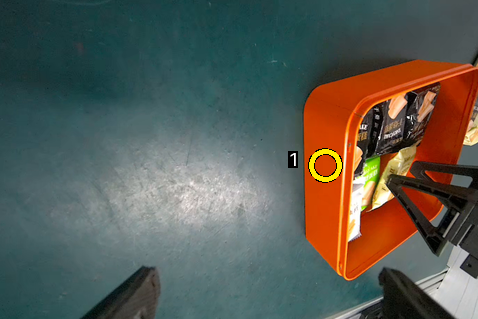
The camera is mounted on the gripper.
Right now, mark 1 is 4.7 inches from the gripper tips.
